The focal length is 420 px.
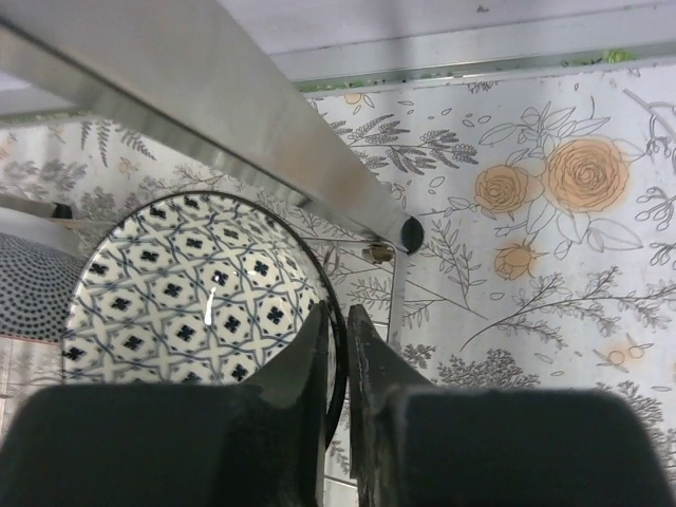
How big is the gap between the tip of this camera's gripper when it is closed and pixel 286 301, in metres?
0.029

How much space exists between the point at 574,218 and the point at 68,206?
340 mm

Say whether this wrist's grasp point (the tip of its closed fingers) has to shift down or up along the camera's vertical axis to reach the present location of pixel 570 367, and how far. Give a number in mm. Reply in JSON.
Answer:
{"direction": "down", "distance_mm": 36}

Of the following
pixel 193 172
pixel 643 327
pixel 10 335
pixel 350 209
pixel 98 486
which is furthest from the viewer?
pixel 193 172

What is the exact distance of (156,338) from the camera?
16.8cm

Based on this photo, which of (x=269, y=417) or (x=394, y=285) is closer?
(x=269, y=417)

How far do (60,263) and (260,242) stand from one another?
0.105 m

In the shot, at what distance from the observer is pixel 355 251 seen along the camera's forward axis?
24.3 cm

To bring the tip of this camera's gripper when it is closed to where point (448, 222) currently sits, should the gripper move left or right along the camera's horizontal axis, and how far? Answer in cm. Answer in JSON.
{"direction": "right", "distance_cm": 5.9}

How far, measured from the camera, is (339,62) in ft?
0.859

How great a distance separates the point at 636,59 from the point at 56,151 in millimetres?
386

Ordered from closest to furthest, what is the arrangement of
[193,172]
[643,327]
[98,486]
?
[98,486] → [643,327] → [193,172]

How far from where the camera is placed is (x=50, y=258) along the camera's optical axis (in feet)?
0.623

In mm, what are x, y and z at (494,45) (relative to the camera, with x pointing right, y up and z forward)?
(86, 120, 231)

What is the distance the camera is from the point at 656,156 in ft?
0.660

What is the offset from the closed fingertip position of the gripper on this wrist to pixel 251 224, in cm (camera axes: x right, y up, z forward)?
(-3.3, 3.1, 0.6)

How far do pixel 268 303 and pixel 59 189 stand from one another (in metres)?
0.244

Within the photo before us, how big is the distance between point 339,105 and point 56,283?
0.177 metres

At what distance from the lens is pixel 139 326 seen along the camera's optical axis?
0.166 meters

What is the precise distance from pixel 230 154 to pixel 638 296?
216 millimetres

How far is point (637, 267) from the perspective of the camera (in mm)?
201

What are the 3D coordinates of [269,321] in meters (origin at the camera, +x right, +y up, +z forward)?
(-0.030, -0.026, 0.171)

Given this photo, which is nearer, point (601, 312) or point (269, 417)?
point (269, 417)

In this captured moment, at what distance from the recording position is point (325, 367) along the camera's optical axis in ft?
0.289

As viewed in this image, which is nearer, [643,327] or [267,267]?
[267,267]

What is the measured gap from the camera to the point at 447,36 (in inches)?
9.51

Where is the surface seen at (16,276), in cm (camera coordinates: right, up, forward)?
(-13.8, -0.8, 17.4)
